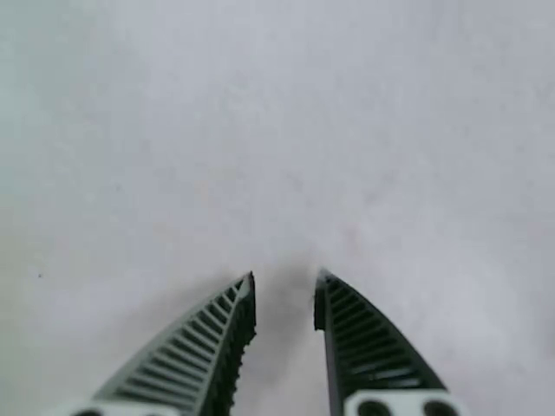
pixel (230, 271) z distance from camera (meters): 0.144
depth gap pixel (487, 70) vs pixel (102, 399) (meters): 0.060
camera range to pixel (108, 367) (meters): 0.147
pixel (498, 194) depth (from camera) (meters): 0.143
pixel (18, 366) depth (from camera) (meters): 0.147
